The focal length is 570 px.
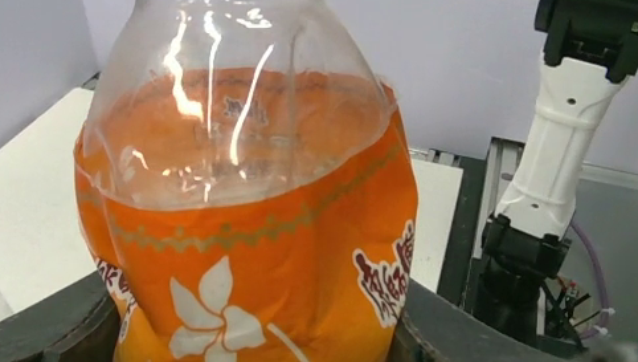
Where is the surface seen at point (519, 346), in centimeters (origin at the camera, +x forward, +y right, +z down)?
(7.9, 2.7, 2.2)

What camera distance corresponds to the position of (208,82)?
0.07 m

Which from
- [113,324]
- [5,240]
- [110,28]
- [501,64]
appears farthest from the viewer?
[110,28]

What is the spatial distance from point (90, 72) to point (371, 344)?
1.12 meters

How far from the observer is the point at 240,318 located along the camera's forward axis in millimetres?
69

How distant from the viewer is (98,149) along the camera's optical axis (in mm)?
74

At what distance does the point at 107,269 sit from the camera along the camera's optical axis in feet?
0.25

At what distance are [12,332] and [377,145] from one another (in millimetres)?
58

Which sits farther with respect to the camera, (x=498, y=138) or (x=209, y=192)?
(x=498, y=138)

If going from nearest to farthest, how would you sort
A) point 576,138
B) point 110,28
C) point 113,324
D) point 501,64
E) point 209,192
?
1. point 209,192
2. point 113,324
3. point 576,138
4. point 501,64
5. point 110,28

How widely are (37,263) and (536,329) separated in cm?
60.4

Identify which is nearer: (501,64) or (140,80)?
(140,80)

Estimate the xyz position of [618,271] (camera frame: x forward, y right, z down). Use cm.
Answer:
(73.0, 36.9, 11.1)

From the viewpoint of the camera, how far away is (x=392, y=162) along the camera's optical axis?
0.08 m

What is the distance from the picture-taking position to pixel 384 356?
0.09 m

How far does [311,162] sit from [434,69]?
33.06 inches

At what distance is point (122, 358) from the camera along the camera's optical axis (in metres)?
0.08

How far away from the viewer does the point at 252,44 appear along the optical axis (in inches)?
2.83

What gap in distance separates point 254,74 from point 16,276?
2.396ft

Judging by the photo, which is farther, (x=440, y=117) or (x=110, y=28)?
(x=110, y=28)

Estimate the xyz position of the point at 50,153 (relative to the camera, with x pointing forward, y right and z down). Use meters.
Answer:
(0.877, -0.424, -0.044)

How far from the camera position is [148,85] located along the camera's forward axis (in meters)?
0.07

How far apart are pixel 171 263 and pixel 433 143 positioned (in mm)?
915
